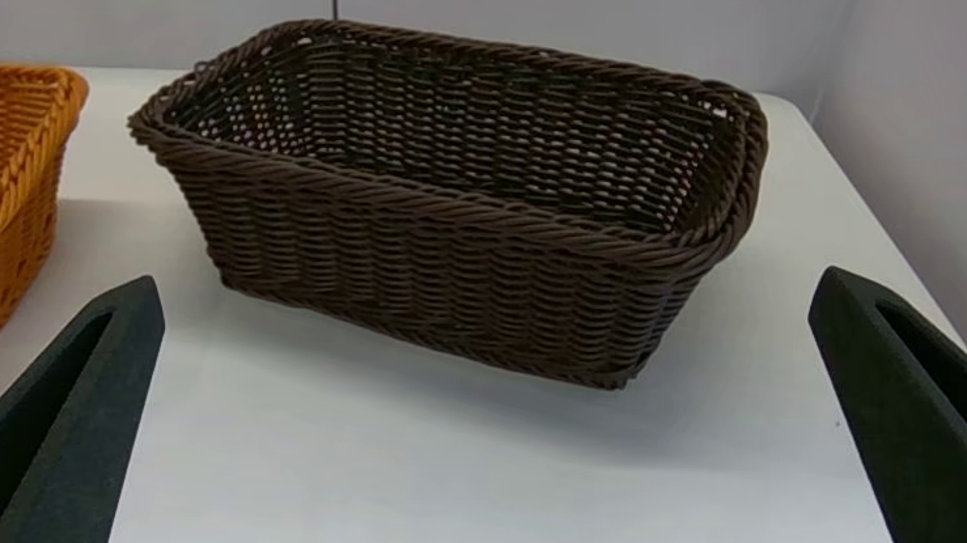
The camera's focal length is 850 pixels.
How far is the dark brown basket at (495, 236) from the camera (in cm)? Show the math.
True size: about 26.7 cm
Edge pixels: (130, 127), (731, 249)
Size in pixels = sqrt((731 - 130)^2 + (249 - 127)^2) = 613 px
Distance from the camera = focal length * true size / size in pixels = 850 * 26.7 / 613 = 37.0 cm
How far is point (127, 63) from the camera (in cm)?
70.2
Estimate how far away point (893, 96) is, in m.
0.573
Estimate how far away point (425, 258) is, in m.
0.367
